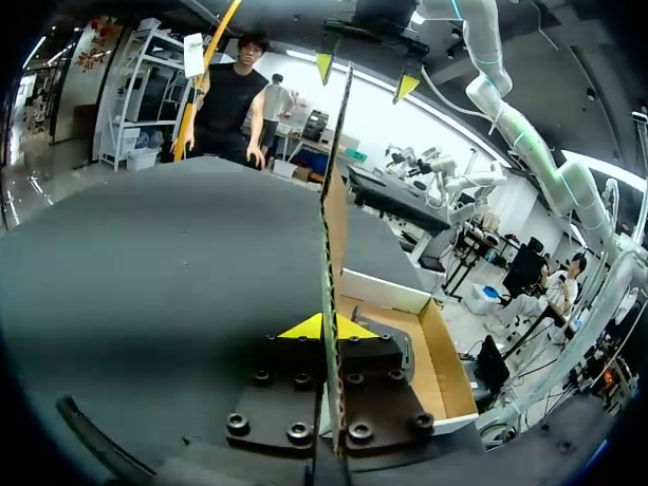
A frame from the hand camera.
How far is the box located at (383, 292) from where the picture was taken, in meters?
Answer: I'd estimate 0.284 m.
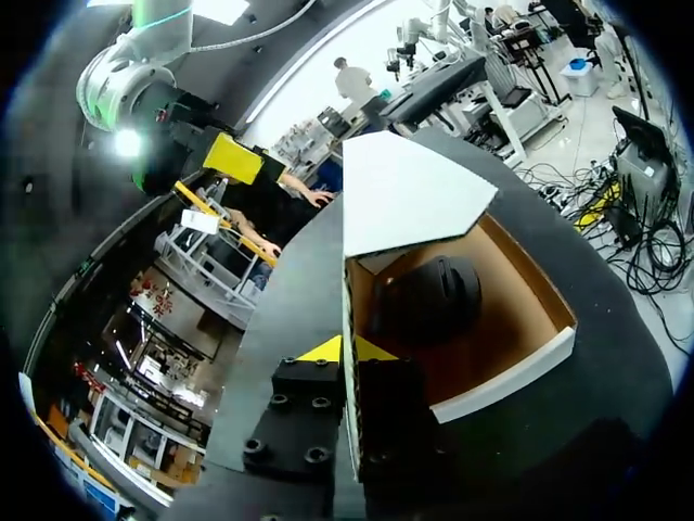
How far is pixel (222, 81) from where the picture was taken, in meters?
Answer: I'd estimate 2.707 m.
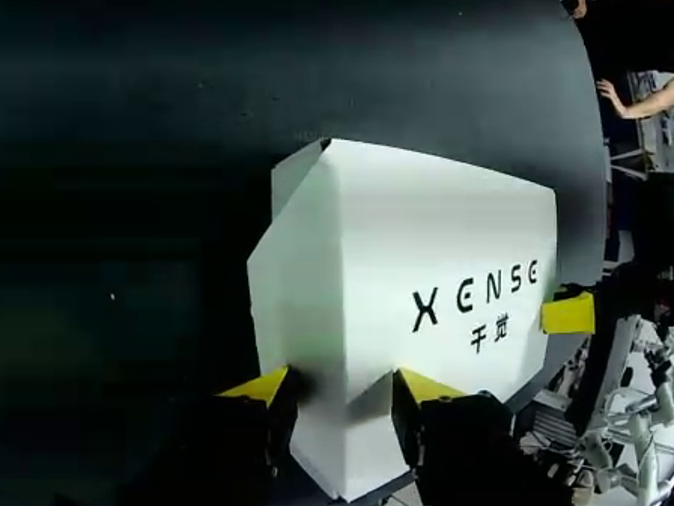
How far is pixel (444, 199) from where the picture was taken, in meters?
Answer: I'd estimate 0.116 m.
